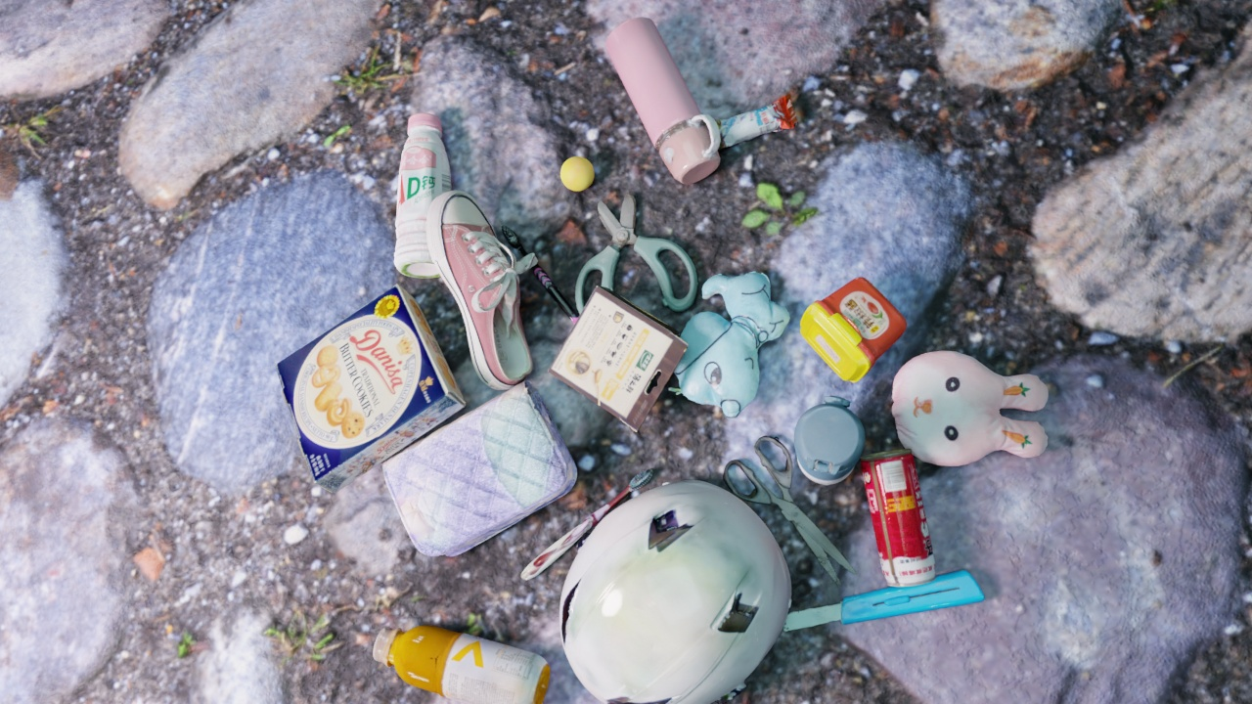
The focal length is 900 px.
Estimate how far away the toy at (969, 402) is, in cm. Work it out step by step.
Endpoints: (891, 400), (1048, 400)
Physical size: about 16.3 cm
Size in the image = 1048 - 891 = 157 px
Distance from the camera = focal length * physical size / size in the image = 900 * 16.3 / 157 = 93.4 cm
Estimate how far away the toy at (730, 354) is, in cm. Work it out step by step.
Endpoints: (759, 271), (699, 404)
Physical size: about 16.1 cm
Size in the image = sqrt((759 - 699)^2 + (404 - 271)^2) = 146 px
Distance from the camera = focal length * physical size / size in the image = 900 * 16.1 / 146 = 99.2 cm
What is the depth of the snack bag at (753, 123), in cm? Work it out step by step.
Endpoints: (719, 131), (795, 109)
Physical size: about 9.2 cm
Size in the image = sqrt((795 - 719)^2 + (131 - 109)^2) = 79 px
Distance from the camera = focal length * physical size / size in the image = 900 * 9.2 / 79 = 104.8 cm
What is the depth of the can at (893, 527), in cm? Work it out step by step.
Endpoints: (884, 452), (911, 586)
Physical size: about 14.0 cm
Size in the image = sqrt((911 - 884)^2 + (586 - 452)^2) = 137 px
Distance from the camera = focal length * physical size / size in the image = 900 * 14.0 / 137 = 92.0 cm
